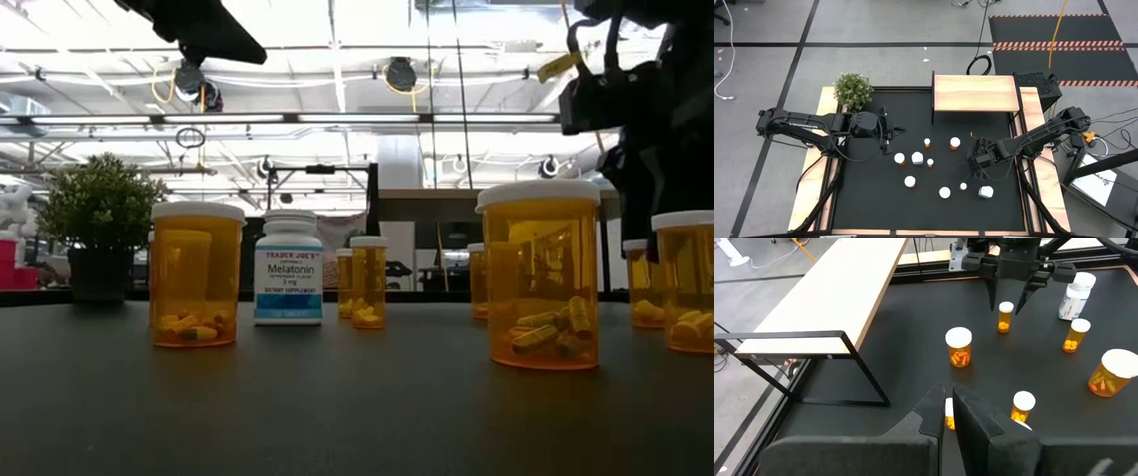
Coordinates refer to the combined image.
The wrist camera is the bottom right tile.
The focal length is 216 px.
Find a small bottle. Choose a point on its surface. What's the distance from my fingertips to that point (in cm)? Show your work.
Where the fingertips would meet: at (947, 396), depth ~ 11.0 cm
Small bottle: at (1005, 316), depth ~ 41.7 cm
Ahead = object depth - fingertip depth = 41.7 - 11.0 = 30.7 cm
Right of the fingertips ~ 14.0 cm
Down from the fingertips ~ -10.3 cm
Straight-line distance = sqrt(ahead**2 + right**2 + down**2) = sqrt(30.7**2 + 14.0**2 + (-10.3)**2) = 35.3 cm
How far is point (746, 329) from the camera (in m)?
2.234
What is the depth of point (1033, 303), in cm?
49.2
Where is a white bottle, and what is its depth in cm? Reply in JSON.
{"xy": [1078, 294], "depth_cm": 39.5}
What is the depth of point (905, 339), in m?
0.489
